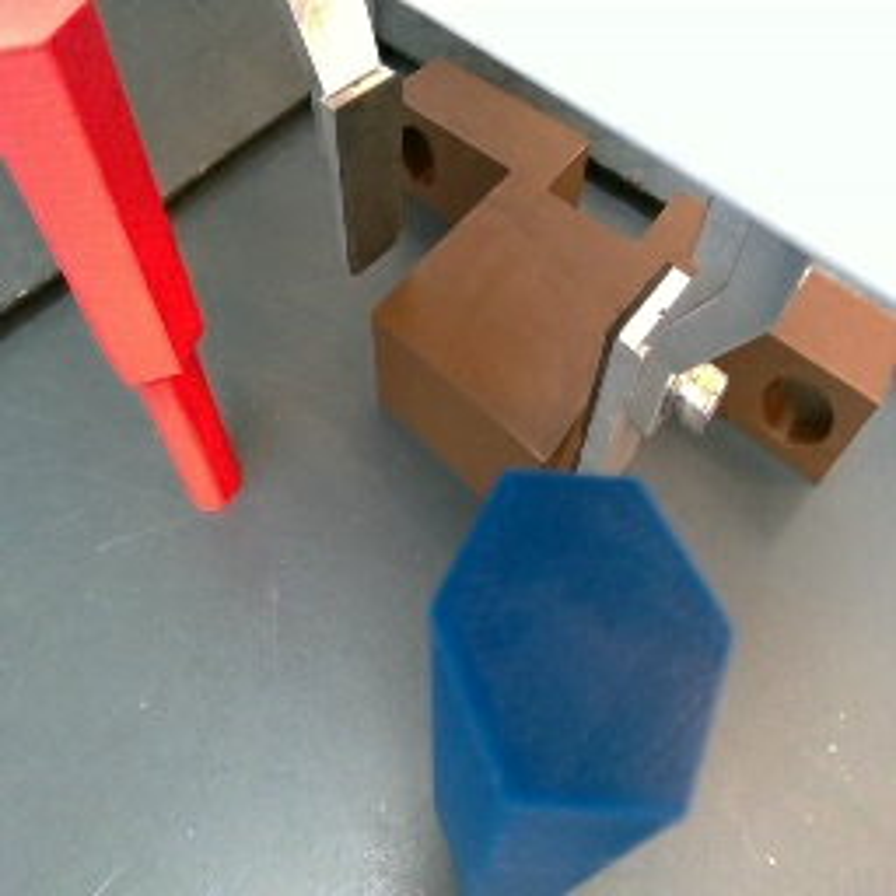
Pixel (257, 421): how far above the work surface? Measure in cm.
0.0 centimeters
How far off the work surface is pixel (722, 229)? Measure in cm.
8.1 centimeters
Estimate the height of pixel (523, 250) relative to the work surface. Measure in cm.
3.0 centimeters
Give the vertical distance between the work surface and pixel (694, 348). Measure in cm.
6.4 centimeters
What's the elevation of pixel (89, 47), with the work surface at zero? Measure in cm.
9.6 centimeters
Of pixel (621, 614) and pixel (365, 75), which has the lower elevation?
pixel (365, 75)
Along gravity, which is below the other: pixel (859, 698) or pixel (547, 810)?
pixel (859, 698)
